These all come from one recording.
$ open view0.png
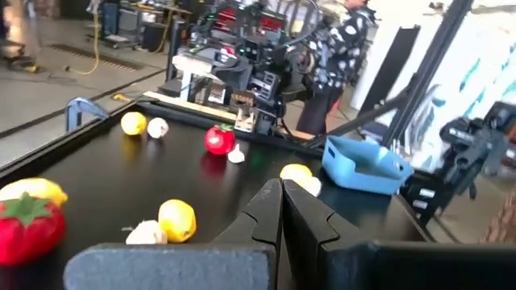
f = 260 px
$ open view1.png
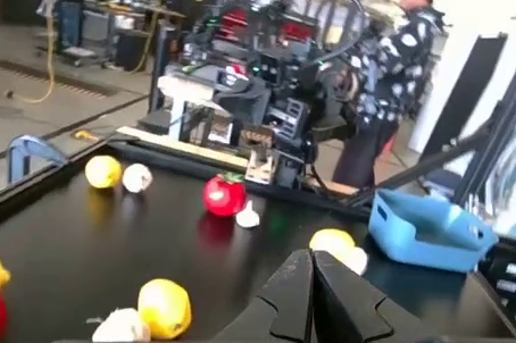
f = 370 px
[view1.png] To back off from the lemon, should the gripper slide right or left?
Right.
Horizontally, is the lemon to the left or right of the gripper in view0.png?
Left.
